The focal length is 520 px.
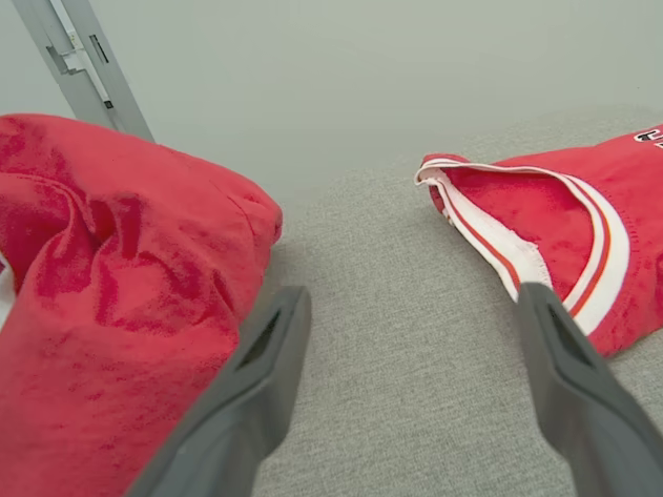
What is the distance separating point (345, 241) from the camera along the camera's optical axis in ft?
1.166

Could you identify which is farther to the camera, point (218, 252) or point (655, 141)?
point (655, 141)

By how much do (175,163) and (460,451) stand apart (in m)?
0.190

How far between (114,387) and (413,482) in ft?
0.393

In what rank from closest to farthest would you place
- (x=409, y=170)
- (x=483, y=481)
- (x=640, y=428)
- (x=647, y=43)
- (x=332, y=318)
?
(x=640, y=428) → (x=483, y=481) → (x=332, y=318) → (x=409, y=170) → (x=647, y=43)

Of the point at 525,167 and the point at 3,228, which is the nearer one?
the point at 3,228

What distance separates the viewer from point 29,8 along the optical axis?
666 mm

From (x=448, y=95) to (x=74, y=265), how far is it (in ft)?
2.132

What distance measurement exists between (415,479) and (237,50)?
2.094 ft

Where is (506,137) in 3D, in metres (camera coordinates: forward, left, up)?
(0.462, -0.160, 0.102)

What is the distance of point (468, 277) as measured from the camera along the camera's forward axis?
0.951 ft

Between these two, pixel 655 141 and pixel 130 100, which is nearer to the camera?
pixel 655 141

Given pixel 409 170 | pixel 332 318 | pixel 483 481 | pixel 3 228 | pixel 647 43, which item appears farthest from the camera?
pixel 647 43

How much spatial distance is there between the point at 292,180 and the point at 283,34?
0.681 ft

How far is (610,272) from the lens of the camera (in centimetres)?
22.7

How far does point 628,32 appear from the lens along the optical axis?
0.735 metres

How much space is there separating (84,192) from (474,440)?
193mm

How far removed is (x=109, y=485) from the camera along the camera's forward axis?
19.2 centimetres

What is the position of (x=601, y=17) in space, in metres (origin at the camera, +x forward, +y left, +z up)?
(0.723, -0.396, 0.341)

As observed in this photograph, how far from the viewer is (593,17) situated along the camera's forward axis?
0.722m

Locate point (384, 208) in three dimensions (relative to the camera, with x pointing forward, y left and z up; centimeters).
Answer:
(38.5, -3.9, 2.9)

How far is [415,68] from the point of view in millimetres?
739

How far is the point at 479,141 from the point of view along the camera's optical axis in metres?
0.469
